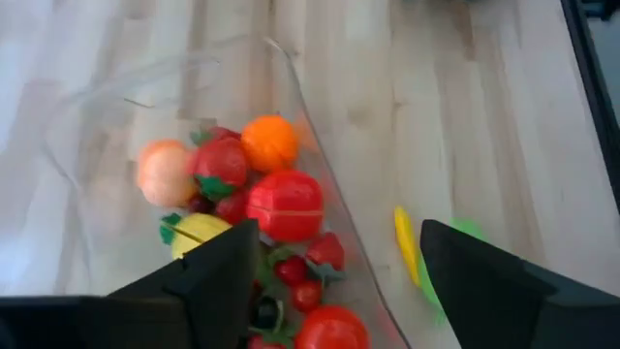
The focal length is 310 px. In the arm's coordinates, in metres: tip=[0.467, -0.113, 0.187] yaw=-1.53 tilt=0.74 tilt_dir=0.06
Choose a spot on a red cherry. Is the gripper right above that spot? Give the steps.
Red cherry: pixel (292, 268)
Spot straight below the gripper: (331, 271)
Gap right in the image ≈ -0.030 m
Gap up in the image ≈ 0.002 m
Image right, in the arm's axes = (cos(yaw), sin(yaw)) = (cos(-1.53), sin(-1.53)) = (0.041, -0.999)
Image up, in the arm's axes = (-sin(yaw), cos(yaw)) = (0.999, 0.041)
Move = gap right · image right + gap up · image up = -0.030 · (0.041, -0.999) + 0.002 · (0.999, 0.041) = (0.001, 0.030) m
Goal = tip + move = (0.467, -0.113) + (0.001, 0.030) = (0.468, -0.083) m
Length of the move = √(0.001² + 0.030²) = 0.030 m
Lined up (within 0.02 m)? 0.030 ≥ 0.02, so no
